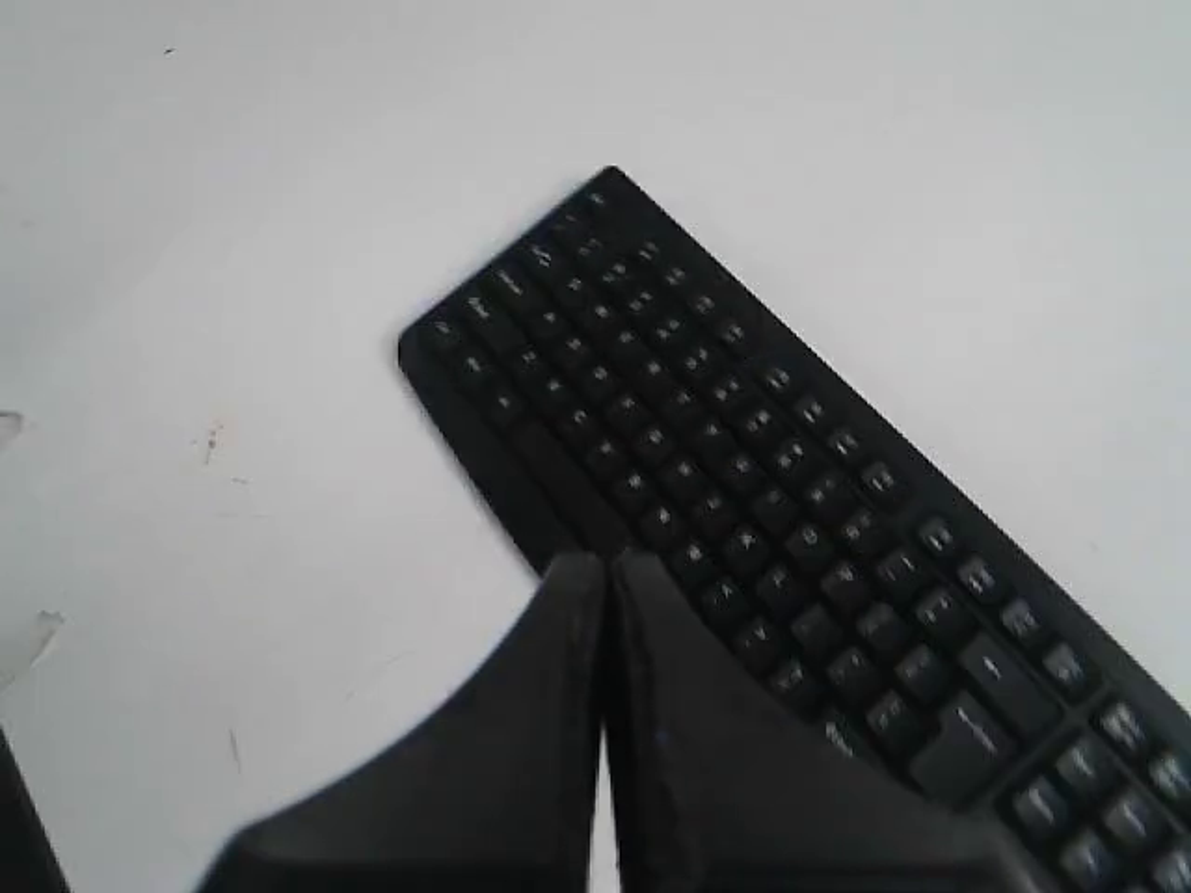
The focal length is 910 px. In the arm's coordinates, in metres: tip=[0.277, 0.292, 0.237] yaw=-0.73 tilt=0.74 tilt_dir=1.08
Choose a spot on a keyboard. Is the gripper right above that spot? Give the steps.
Keyboard: pixel (626, 404)
Spot straight below the gripper: (717, 725)
Offset right in the picture ~ -0.033 m
Offset up in the picture ~ 0.127 m
Picture right, in the arm's axes = (cos(yaw), sin(yaw)) = (cos(-0.73), sin(-0.73)) = (0.745, -0.667)
Picture up, in the arm's axes = (-sin(yaw), cos(yaw)) = (0.667, 0.745)
Move = offset right * picture right + offset up * picture up = -0.033 * (0.745, -0.667) + 0.127 * (0.667, 0.745) = (0.060, 0.117) m
Target = tip + move = (0.277, 0.292) + (0.060, 0.117) = (0.337, 0.409) m
Distance to move = sqrt(0.060**2 + 0.117**2) = 0.131 m
Lined up (within 0.02 m)? 0.131 >= 0.02, so no
